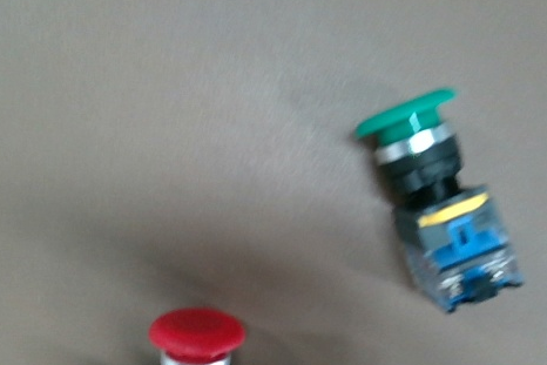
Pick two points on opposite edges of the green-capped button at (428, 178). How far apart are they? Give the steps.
True size ≈ 7.7 cm
Endpoints: (399, 103), (476, 301)
Size in pixels = √((476 - 399)² + (301 - 103)²) = 212 px
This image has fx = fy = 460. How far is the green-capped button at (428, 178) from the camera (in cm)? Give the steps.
Depth = focal length · true size / size in pixels = 460 · 7.7 / 212 = 16.7 cm
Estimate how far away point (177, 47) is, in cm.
19.2
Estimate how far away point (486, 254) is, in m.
0.163
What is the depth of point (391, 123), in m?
0.165
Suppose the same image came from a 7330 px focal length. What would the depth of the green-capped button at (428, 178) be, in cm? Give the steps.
Depth = focal length · true size / size in pixels = 7330 · 7.7 / 212 = 266.2 cm
